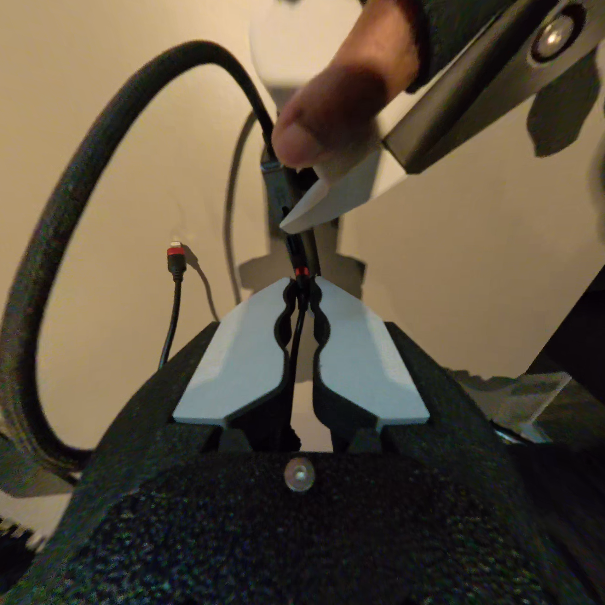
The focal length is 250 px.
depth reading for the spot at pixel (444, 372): 3.1 inches
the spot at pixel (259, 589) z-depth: 1.5 inches
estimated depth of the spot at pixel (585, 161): 6.7 inches
